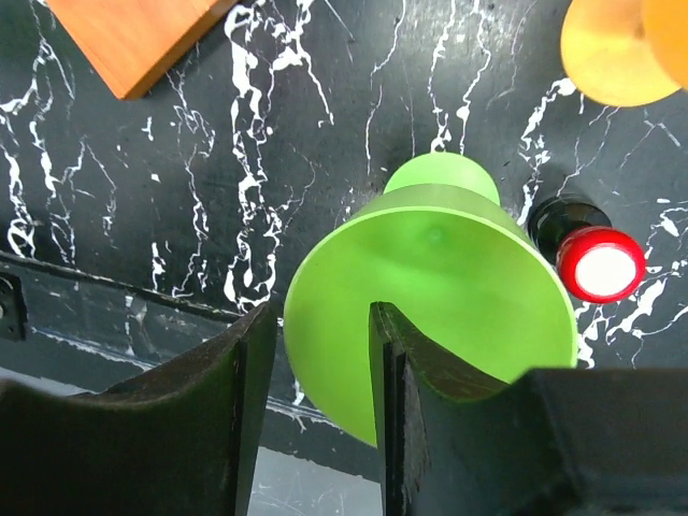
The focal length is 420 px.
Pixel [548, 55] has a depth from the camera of 0.227 meters.
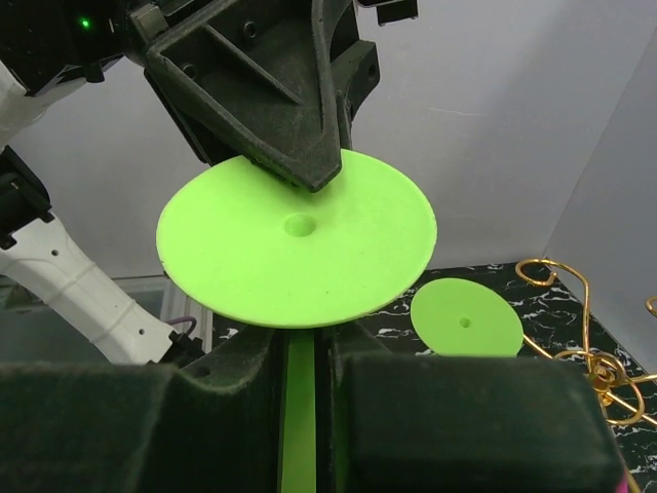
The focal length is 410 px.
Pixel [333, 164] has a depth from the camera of 0.118 meters.
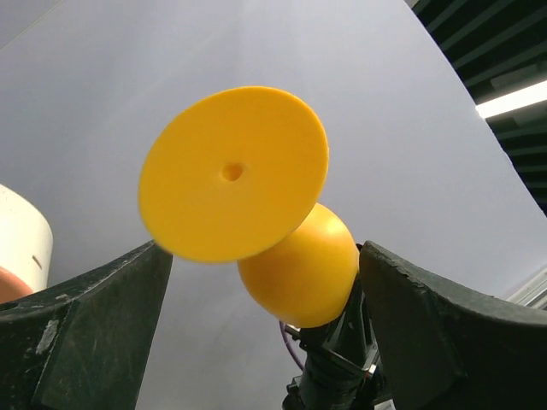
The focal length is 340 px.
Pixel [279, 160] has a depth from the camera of 0.112 meters.
